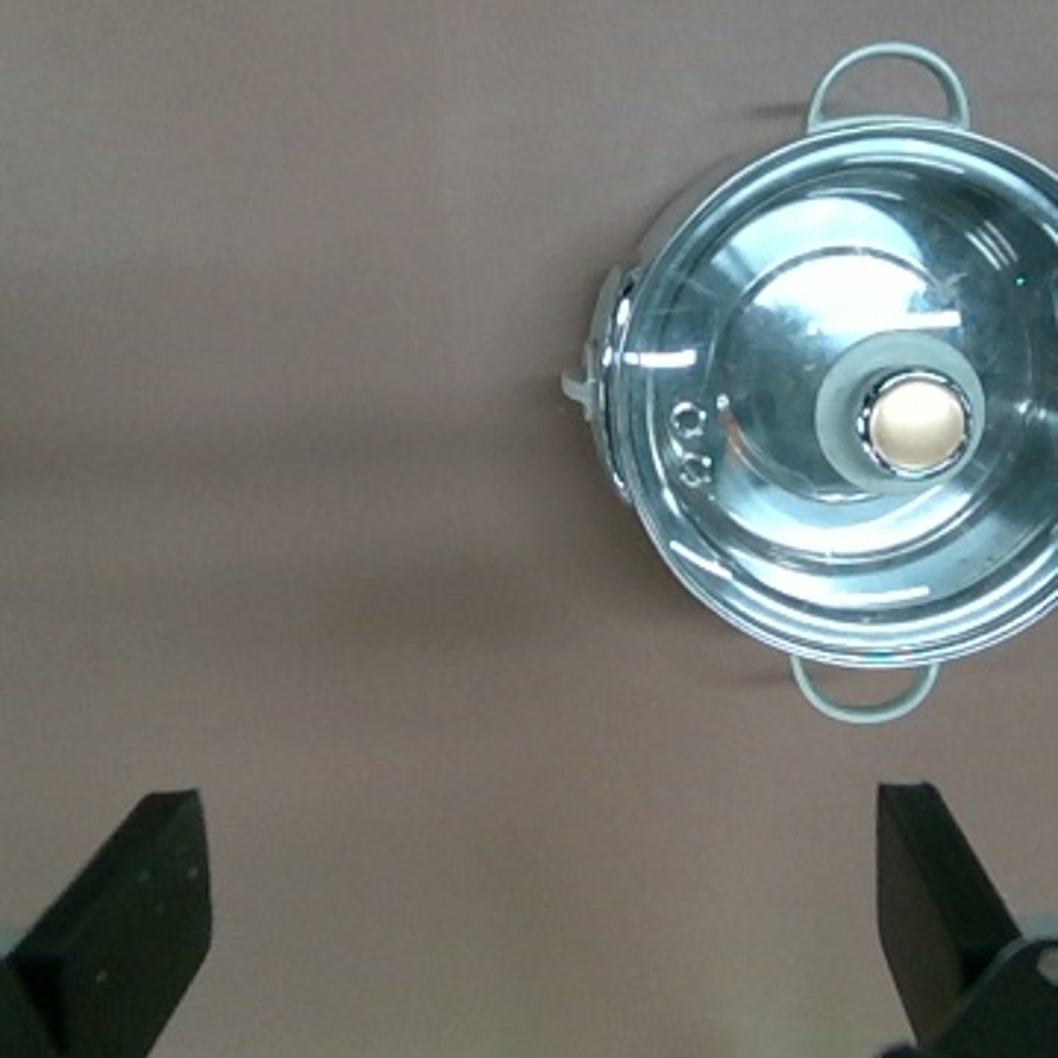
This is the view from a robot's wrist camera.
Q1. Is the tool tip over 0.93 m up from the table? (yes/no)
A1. No.

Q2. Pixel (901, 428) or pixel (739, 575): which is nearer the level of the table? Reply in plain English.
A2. Pixel (739, 575) is lower.

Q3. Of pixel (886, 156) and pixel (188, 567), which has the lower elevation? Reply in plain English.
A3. Pixel (188, 567) is lower.

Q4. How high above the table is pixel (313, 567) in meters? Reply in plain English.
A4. It's 0.000 m up.

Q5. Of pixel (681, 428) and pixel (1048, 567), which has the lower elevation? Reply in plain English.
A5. Pixel (681, 428) is lower.

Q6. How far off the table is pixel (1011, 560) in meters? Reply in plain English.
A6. Its height is 0.102 m.

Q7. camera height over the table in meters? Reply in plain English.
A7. It's 0.622 m up.

